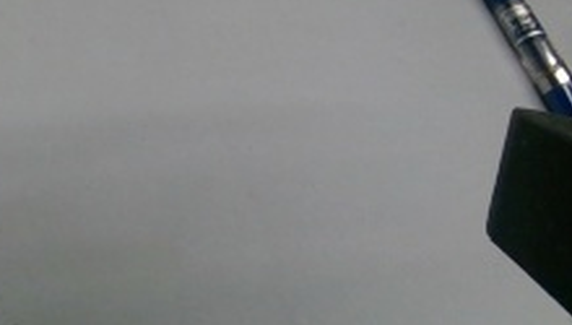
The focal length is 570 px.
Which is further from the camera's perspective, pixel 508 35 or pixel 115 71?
pixel 508 35

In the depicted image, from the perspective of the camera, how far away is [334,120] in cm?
19.6

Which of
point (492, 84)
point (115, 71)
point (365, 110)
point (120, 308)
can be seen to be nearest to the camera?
point (120, 308)

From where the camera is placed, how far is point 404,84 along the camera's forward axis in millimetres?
216

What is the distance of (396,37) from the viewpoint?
0.226m

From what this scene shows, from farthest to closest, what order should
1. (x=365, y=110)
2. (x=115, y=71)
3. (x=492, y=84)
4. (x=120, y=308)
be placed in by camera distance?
1. (x=492, y=84)
2. (x=365, y=110)
3. (x=115, y=71)
4. (x=120, y=308)

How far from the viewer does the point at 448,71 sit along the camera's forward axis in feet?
0.744

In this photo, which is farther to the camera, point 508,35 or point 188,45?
point 508,35

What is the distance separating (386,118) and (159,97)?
0.080 m

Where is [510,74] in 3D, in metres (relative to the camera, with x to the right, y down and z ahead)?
(0.086, -0.035, 0.238)

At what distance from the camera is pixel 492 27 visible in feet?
0.815

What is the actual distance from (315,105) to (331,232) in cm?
4.5

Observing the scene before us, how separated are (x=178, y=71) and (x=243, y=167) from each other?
3.9cm

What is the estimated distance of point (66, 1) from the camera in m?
0.180

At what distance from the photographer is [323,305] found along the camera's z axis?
0.165 m

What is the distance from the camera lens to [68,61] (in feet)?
0.556

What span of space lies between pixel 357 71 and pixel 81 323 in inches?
5.06

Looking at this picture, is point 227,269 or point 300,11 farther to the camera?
point 300,11

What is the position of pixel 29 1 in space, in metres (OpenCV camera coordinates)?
(-0.085, -0.054, 0.174)

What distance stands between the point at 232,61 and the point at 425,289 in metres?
0.094

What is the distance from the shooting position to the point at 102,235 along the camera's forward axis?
0.491 feet

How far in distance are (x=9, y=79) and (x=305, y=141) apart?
0.315 feet

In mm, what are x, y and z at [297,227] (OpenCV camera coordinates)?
(3, 19, 173)
